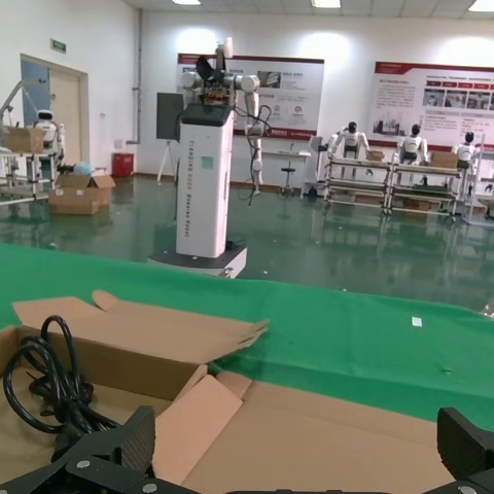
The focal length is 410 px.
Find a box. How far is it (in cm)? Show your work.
Position in the image: (22, 139)
Edges: (23, 153), (24, 128)
Span in the image = sqrt((24 - 23)^2 + (153 - 128)^2) = 25 px
Actual span: about 28.4 cm
Distance = focal length * actual span / span in the image = 410 * 28.4 / 25 = 465.8 cm
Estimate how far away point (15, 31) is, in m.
5.08
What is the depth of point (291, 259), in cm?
369.5
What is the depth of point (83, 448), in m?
0.12
